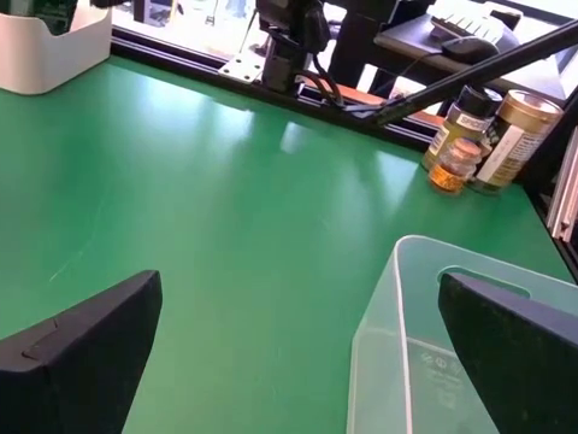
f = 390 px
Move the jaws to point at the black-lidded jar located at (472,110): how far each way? 0.231 m right; 0.025 m up.
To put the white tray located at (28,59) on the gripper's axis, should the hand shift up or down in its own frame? Up.
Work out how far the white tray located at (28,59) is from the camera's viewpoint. 0.391 m.
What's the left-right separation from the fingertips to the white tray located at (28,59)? 0.241 m left.
